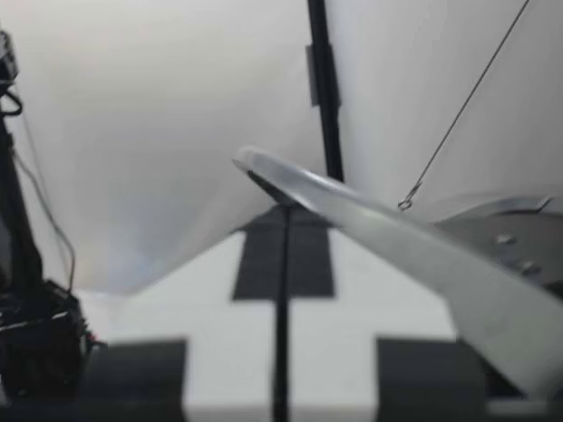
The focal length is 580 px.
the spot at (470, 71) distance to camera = 53.0 centimeters
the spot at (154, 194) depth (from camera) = 88.3 centimeters
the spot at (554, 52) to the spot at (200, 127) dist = 51.7 centimeters
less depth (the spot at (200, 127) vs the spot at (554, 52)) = The spot at (554, 52)
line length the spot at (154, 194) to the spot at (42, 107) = 21.1 centimeters
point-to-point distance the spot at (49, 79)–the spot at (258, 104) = 31.5 centimeters
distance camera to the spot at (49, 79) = 85.2 centimeters
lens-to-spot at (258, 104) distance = 81.7 centimeters
